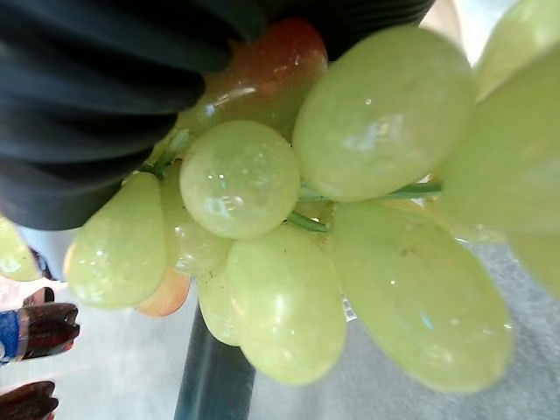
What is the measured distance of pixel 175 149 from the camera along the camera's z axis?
3.03 inches

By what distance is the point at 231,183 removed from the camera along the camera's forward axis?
6.3 cm

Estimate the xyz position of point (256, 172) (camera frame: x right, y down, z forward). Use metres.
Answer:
(-0.002, -0.012, 0.064)

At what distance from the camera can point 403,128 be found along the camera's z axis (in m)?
0.056

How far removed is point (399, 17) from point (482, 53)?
22mm

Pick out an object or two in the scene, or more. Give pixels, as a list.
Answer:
- grapes [350, 211]

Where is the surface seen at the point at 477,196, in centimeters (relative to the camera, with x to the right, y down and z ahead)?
(4.7, -0.6, 6.2)

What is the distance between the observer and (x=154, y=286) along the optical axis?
2.94 inches

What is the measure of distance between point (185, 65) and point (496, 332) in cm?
8.1

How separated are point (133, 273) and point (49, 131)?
0.119ft

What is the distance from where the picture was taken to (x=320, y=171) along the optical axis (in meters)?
0.067

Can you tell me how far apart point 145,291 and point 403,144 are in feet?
0.233

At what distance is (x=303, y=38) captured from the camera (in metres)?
0.067

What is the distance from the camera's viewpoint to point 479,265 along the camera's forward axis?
0.065 m

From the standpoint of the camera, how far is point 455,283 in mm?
60
